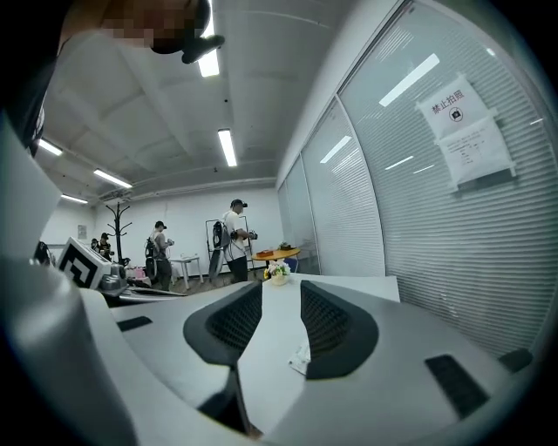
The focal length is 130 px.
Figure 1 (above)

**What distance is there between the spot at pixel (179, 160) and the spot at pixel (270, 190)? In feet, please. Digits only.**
11.1

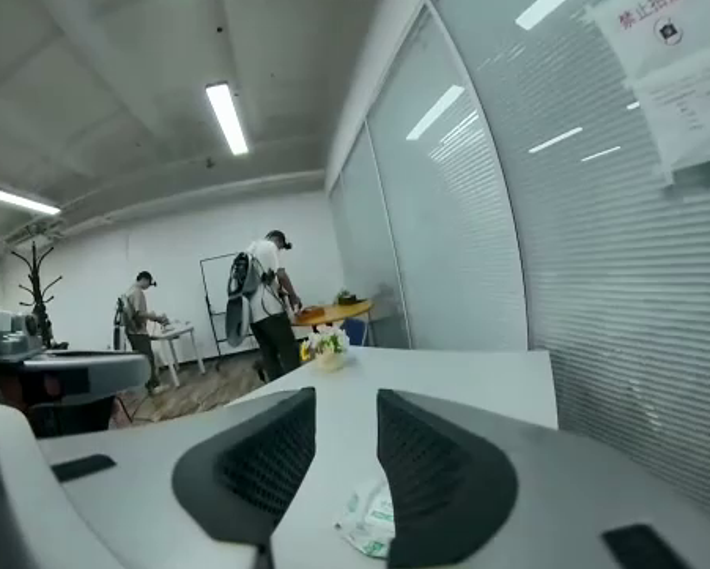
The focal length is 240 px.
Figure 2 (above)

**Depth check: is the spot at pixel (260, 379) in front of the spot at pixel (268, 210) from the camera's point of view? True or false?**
true

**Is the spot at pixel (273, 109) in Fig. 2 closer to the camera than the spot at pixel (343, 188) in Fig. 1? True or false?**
false

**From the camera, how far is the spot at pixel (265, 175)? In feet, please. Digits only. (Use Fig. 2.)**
12.3

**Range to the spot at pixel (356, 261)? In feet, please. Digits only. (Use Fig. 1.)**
3.8

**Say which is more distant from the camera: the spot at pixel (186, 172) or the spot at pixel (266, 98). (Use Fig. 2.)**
spot at pixel (186, 172)

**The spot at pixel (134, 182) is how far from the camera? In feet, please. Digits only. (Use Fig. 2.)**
10.5

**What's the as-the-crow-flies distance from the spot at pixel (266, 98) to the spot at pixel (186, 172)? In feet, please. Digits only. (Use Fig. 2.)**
6.8

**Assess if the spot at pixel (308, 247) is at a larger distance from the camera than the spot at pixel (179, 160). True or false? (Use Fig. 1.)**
false

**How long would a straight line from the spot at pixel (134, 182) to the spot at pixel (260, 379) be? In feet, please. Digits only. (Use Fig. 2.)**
14.0

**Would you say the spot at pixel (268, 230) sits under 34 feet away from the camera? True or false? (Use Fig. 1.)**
true

